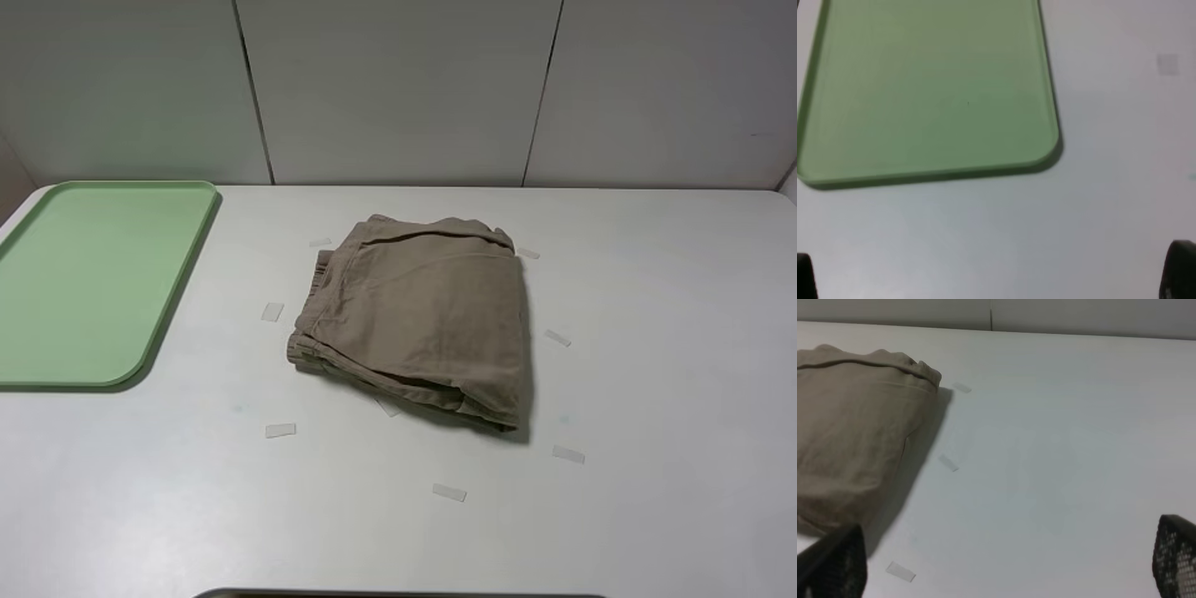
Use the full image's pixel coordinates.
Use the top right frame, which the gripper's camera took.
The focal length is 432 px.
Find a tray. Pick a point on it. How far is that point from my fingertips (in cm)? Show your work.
Where the fingertips would meet: at (983, 279), depth ≈ 12.4 cm
Tray: at (924, 93), depth ≈ 45.4 cm
Forward = object depth − fingertip depth = 45.4 − 12.4 = 33.0 cm
Right of the fingertips ≈ -5.1 cm
Down from the fingertips ≈ -11.5 cm
Straight-line distance = √(forward² + right² + down²) = √(33.0² + (-5.1)² + (-11.5)²) = 35.3 cm
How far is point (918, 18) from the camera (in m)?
0.514
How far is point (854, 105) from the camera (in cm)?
45.5
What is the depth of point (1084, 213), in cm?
37.2
